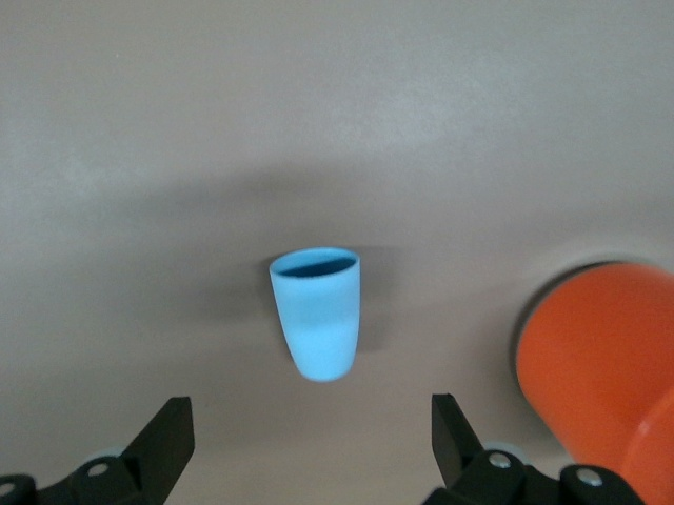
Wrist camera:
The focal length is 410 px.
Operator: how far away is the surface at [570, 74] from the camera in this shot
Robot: 34 centimetres
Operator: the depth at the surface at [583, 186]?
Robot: 36 centimetres
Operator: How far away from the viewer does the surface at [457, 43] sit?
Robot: 33 centimetres
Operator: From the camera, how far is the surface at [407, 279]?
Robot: 38 centimetres
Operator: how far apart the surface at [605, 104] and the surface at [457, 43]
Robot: 14 centimetres
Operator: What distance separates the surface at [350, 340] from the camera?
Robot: 36 centimetres
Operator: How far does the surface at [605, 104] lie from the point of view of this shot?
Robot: 34 centimetres
